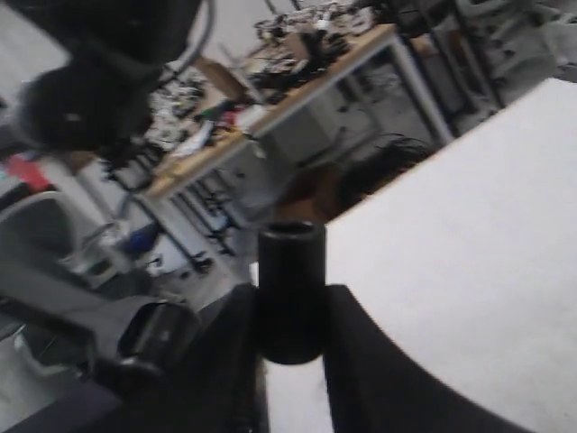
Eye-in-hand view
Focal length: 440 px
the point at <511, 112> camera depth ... 75 centimetres
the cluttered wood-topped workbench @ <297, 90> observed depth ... 162 centimetres
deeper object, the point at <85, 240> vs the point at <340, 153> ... the point at <340, 153>
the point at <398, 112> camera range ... 302 centimetres
